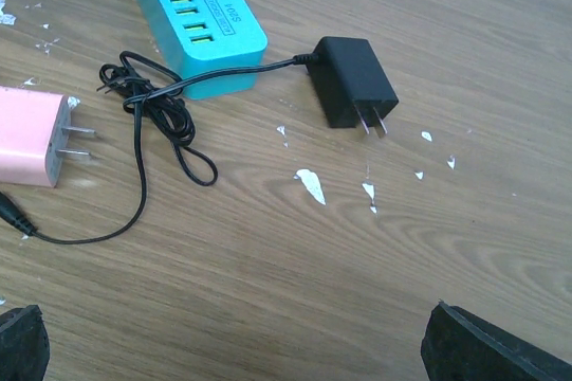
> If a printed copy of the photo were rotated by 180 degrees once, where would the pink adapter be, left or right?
right
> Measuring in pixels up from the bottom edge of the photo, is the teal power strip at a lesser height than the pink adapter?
no
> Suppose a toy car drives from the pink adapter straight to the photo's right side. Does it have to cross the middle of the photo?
yes
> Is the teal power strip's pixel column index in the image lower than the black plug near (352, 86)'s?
yes
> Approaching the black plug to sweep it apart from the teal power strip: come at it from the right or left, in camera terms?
left
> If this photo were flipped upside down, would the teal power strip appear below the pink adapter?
yes
